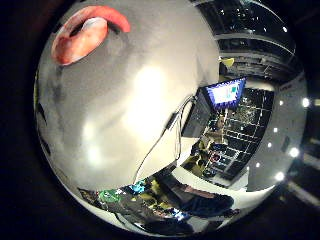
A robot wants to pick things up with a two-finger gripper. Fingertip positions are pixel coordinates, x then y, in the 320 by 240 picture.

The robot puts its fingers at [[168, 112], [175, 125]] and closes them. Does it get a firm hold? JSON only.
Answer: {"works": true}

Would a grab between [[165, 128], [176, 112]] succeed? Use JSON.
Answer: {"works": false, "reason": "too_narrow"}

